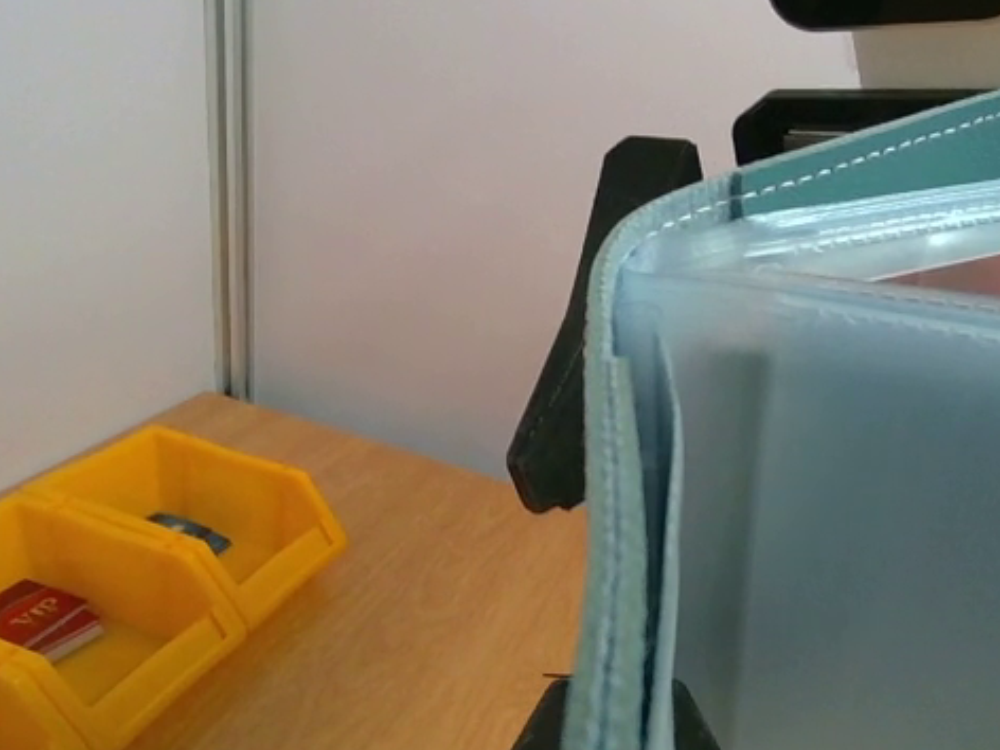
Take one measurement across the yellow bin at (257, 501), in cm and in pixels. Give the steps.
Real size ≈ 18.5 cm
Edges: (108, 445), (314, 571)
Apparent size = sqrt((314 - 108)^2 + (571 - 445)^2) = 241 px
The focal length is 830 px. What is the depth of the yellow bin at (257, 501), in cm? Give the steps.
Distance = focal length * real size / apparent size = 830 * 18.5 / 241 = 63.7 cm
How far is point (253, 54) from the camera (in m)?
0.772
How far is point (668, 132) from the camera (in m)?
0.705
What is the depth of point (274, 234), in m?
0.842
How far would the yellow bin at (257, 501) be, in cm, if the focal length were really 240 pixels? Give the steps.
Distance = focal length * real size / apparent size = 240 * 18.5 / 241 = 18.4 cm
